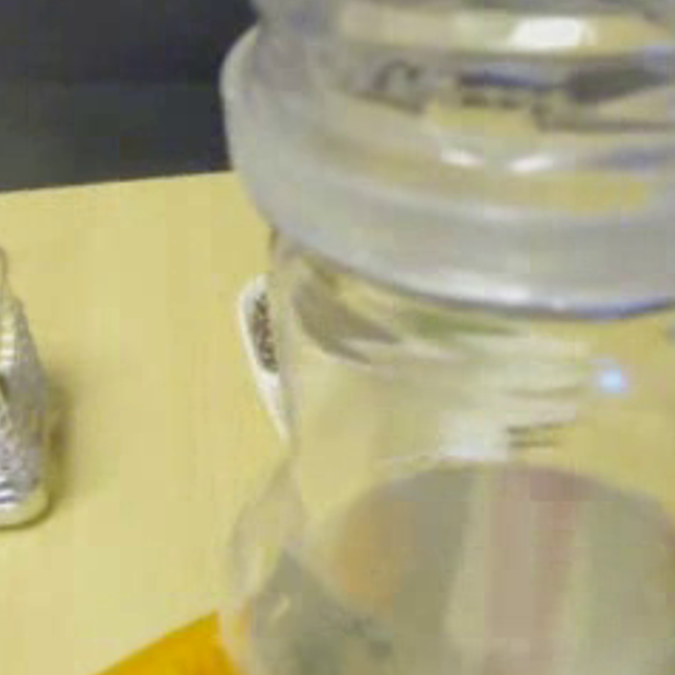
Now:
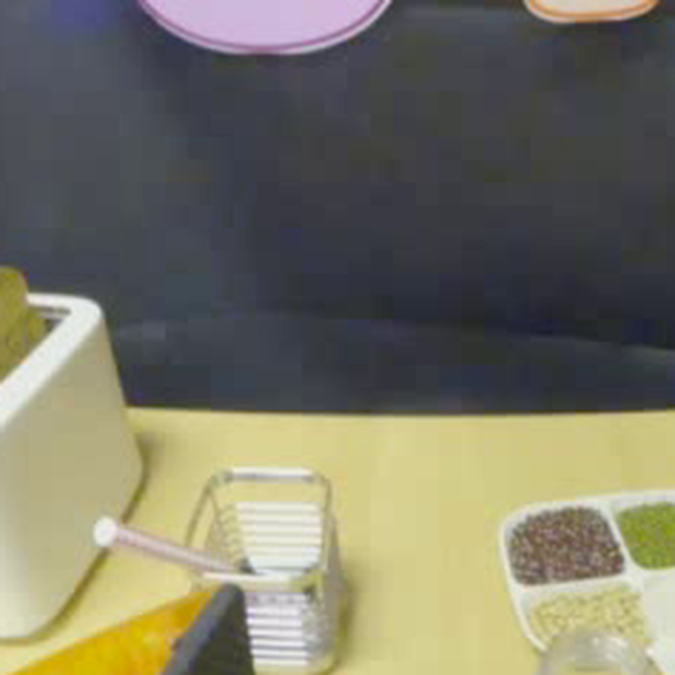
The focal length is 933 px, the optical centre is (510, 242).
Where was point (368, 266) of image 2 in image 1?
[69, 26]
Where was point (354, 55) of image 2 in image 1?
out of view
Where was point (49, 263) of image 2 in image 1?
out of view
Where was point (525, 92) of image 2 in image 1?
out of view
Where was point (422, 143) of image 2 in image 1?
out of view
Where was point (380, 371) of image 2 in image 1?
[92, 152]
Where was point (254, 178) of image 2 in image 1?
out of view
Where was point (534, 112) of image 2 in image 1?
out of view
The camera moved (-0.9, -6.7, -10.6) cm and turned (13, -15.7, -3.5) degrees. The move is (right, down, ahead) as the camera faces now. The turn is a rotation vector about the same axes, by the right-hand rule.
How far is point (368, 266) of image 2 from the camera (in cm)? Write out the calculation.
Match in image 1: (69, 26)
Lens distortion: too large to triangulate
Depth: about 79.8 cm
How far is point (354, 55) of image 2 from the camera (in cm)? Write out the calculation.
Match in image 1: out of view, so can't triangulate
Depth: about 73.8 cm
